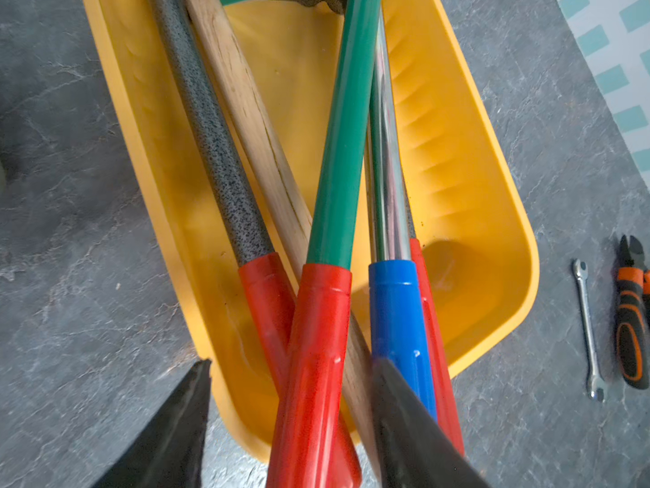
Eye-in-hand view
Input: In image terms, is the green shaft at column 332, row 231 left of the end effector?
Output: No
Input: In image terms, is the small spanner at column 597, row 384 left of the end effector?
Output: No
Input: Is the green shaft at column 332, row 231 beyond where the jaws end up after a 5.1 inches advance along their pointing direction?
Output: No
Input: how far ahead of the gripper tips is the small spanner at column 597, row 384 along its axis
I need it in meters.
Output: 0.144 meters
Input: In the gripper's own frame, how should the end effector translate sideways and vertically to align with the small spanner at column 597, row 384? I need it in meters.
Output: 0.325 meters right / 0.208 meters down
